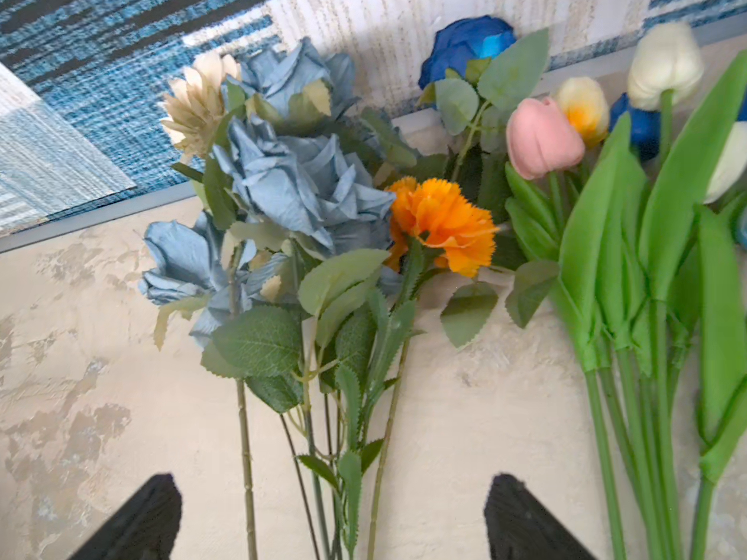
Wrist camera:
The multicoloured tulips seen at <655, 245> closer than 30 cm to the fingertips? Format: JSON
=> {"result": true}
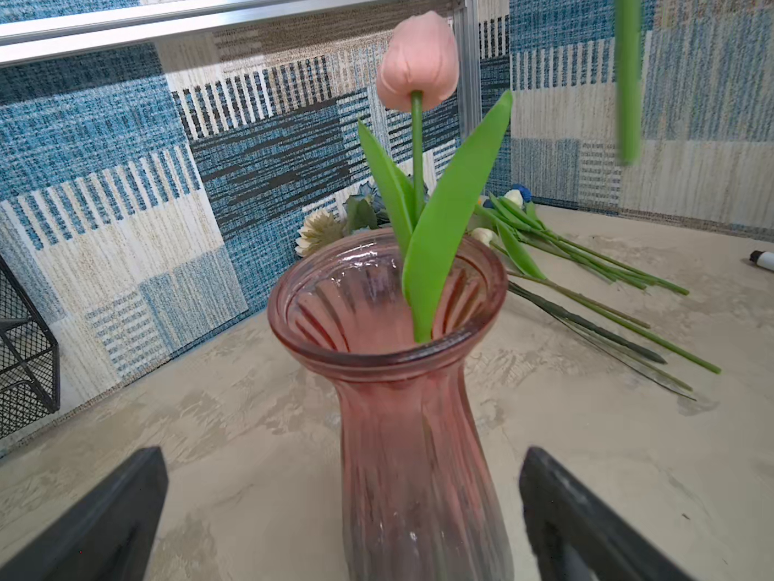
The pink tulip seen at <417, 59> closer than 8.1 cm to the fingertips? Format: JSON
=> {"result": false}
